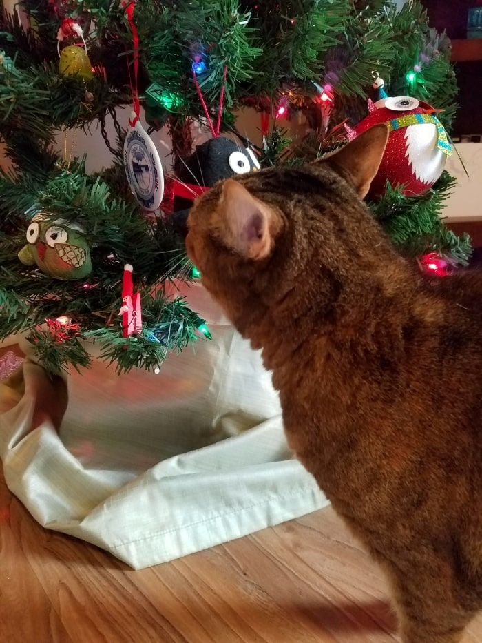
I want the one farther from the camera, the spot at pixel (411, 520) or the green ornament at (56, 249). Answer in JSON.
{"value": "green ornament at (56, 249)"}
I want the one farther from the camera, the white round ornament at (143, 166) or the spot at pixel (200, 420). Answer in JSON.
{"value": "spot at pixel (200, 420)"}
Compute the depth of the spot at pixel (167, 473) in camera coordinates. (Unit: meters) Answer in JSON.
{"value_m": 0.675}
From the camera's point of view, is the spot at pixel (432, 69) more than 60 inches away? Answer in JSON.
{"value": false}
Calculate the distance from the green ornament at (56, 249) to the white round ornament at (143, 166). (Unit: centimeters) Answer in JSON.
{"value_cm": 8.8}
